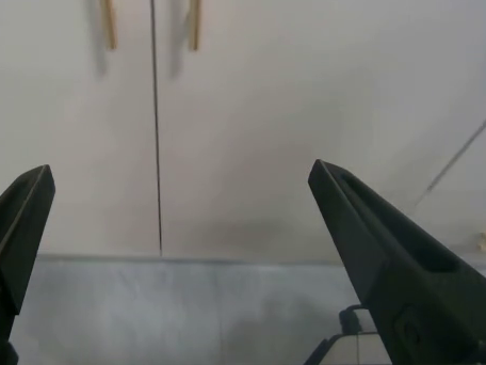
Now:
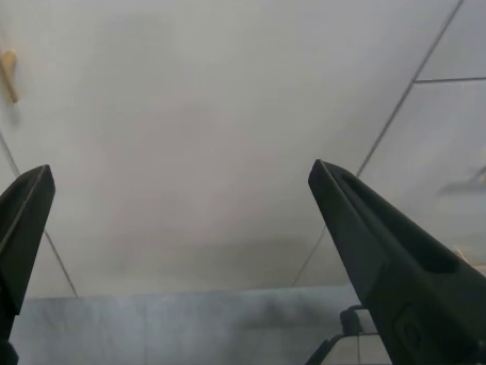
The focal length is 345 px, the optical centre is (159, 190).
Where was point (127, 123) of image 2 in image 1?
[275, 83]
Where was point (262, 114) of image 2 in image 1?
[392, 81]
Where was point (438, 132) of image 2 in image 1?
out of view
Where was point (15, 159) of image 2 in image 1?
[165, 112]
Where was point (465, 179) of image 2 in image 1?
out of view
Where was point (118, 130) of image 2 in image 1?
[265, 89]
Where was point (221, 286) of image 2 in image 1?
[296, 255]
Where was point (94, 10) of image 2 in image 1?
out of view
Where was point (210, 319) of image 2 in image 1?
[276, 290]
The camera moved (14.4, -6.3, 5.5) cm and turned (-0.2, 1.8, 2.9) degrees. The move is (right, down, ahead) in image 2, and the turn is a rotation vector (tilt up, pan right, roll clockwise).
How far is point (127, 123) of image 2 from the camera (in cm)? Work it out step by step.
Match in image 1: (275, 83)
Lens distortion: small
Corrected for the turn = (275, 83) rotated by (0.2, -1.8, -2.9) degrees = (258, 77)
Shift in x = 258 − 127 = 131 px
Pixels from centre = 258 − 159 = 99 px
Depth = (focal length × move right − pixels from centre × move ahead) ÷ shift = (345 × 14.4 − 99 × 5.5) ÷ 131 = (4968 − 544.5) ÷ 131 = 4423.5 ÷ 131 = 33.8 cm
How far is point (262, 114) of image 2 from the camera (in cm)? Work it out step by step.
Match in image 1: (392, 81)
Lens distortion: too large to triangulate
Estimated depth ≈ 33.3 cm
